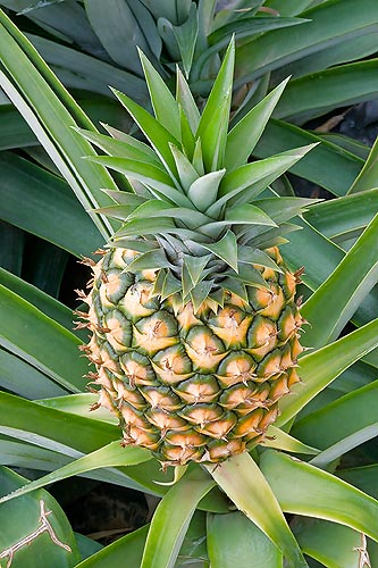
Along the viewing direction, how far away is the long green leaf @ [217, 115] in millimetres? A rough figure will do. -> 596 mm
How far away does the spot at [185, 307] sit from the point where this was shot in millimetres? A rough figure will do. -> 638 mm
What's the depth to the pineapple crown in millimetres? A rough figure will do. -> 611 mm
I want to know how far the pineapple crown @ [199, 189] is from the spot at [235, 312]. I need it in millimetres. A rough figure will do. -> 78 mm
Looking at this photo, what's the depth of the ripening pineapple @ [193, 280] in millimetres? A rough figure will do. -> 603 mm
